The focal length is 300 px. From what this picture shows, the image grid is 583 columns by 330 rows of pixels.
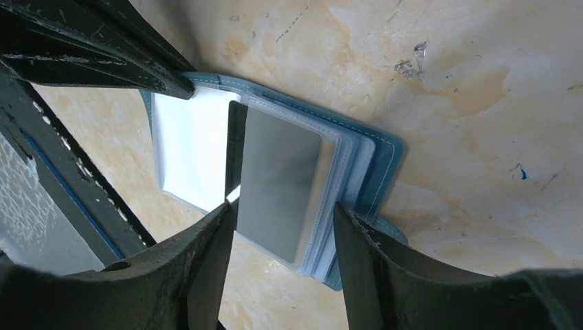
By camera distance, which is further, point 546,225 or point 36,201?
point 36,201

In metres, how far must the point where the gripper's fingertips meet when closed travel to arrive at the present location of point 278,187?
0.019

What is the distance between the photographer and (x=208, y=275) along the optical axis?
0.327 feet

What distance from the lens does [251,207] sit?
0.588ft

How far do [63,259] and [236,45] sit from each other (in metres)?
0.473

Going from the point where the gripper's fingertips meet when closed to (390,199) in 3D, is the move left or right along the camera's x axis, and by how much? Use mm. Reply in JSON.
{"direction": "right", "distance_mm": 51}

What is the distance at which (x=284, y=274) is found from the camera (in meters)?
0.205

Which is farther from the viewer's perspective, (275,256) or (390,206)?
(275,256)

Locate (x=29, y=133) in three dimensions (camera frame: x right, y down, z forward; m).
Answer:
(-0.296, -0.038, 0.331)

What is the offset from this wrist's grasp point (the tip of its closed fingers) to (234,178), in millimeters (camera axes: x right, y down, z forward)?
(-31, -14, 30)

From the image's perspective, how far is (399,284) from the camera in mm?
63

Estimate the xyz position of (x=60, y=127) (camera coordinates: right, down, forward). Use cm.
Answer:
(-23.2, -4.0, 29.4)

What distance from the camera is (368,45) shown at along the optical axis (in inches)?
4.71

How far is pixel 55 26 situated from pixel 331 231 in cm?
14.9

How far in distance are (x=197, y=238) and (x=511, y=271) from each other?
132 millimetres

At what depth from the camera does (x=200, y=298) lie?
0.091 metres

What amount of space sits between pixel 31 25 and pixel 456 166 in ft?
0.615

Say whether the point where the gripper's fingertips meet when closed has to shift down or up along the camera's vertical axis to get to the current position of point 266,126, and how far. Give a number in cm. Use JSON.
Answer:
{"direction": "up", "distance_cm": 4.2}

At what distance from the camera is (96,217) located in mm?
330

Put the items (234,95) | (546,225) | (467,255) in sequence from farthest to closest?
(234,95) > (467,255) > (546,225)

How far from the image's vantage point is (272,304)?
22.6cm

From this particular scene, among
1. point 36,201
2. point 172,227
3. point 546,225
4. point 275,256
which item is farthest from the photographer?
point 36,201

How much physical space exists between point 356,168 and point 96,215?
31.6 cm

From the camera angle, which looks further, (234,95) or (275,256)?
(275,256)

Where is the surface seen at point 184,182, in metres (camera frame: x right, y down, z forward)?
(-0.075, 0.011, 0.207)

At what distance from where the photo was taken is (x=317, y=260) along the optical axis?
0.565ft

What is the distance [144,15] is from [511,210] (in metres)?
0.214
